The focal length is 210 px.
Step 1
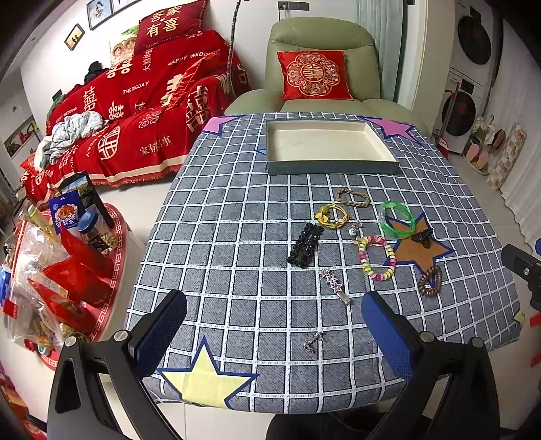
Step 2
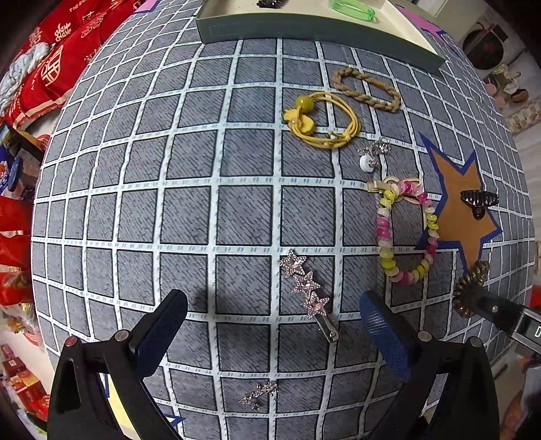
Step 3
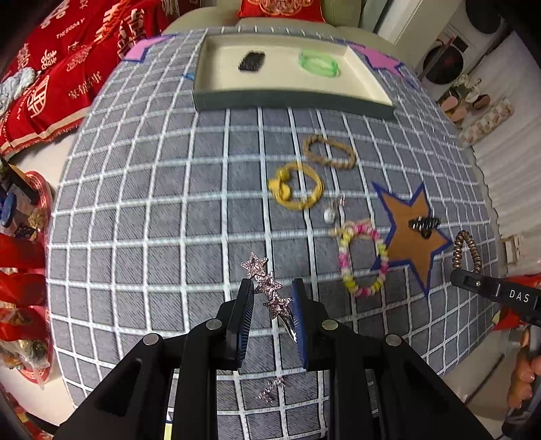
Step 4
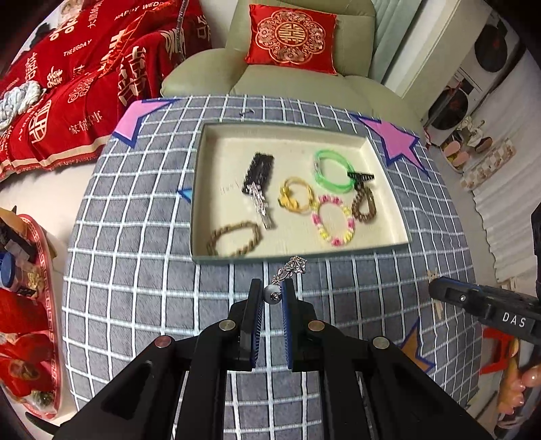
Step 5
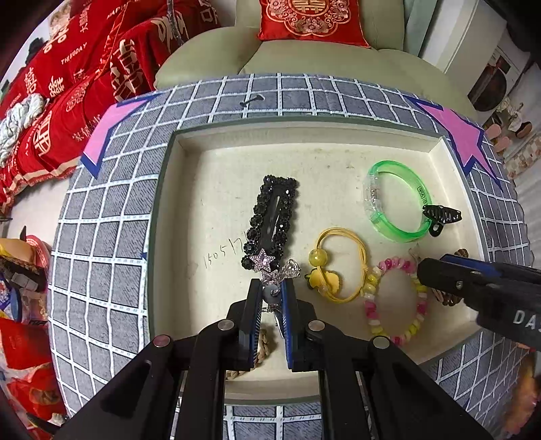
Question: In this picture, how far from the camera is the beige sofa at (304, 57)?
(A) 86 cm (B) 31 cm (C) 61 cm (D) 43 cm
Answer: (D) 43 cm

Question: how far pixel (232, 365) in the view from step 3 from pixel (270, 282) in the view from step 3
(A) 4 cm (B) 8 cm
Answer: (B) 8 cm

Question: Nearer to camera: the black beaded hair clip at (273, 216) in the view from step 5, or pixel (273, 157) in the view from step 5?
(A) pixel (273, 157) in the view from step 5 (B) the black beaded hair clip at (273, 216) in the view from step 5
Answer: (B) the black beaded hair clip at (273, 216) in the view from step 5

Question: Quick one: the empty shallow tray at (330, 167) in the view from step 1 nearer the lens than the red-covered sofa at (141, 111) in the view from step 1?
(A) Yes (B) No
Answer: (A) Yes

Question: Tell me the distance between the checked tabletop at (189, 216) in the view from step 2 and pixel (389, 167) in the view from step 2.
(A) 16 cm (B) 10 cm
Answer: (A) 16 cm

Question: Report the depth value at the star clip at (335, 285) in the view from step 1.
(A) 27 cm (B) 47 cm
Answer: (A) 27 cm

